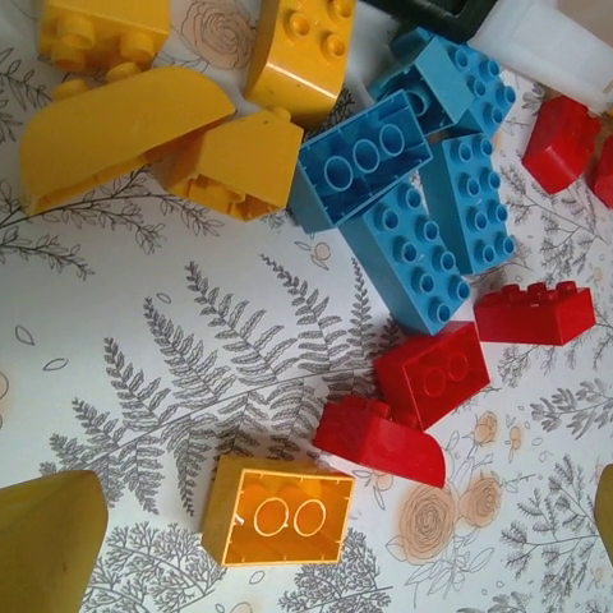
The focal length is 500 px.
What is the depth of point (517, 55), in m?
0.23
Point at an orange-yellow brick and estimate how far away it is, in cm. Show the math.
Pixel: (86, 35)
Edge pixels: (40, 35), (167, 35)
Span in pixels = 167 - 40 = 127 px
True span: about 3.6 cm
Distance = focal length * true span / span in pixels = 500 * 3.6 / 127 = 14.2 cm
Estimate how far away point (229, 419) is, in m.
0.18
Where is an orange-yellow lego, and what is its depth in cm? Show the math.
Pixel: (276, 511)
Edge pixels: (207, 509), (347, 523)
Span in pixels = sqrt((347 - 207)^2 + (523 - 509)^2) = 141 px
True span: about 5.1 cm
Distance = focal length * true span / span in pixels = 500 * 5.1 / 141 = 18.1 cm
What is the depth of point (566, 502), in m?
0.31
